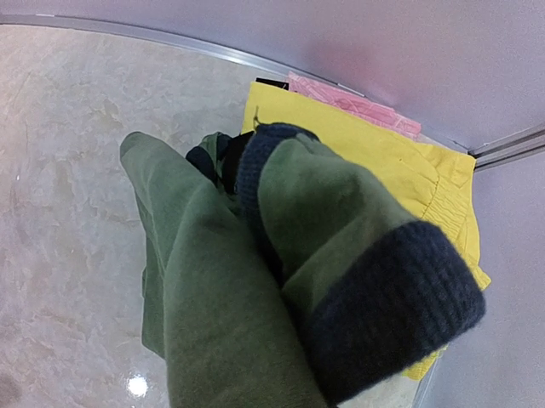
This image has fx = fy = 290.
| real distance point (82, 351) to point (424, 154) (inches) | 19 |
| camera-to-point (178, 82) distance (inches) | 13 |
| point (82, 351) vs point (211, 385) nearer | point (211, 385) |
